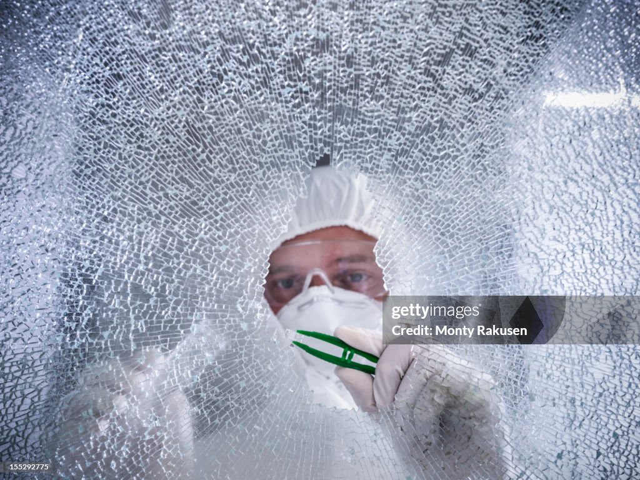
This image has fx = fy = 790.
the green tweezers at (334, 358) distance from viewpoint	75.0 centimetres
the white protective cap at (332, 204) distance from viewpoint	104.1 centimetres
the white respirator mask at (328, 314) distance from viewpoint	95.5 centimetres
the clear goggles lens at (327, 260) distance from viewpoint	103.4 centimetres
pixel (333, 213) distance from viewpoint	104.6 centimetres
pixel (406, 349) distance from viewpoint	72.3 centimetres
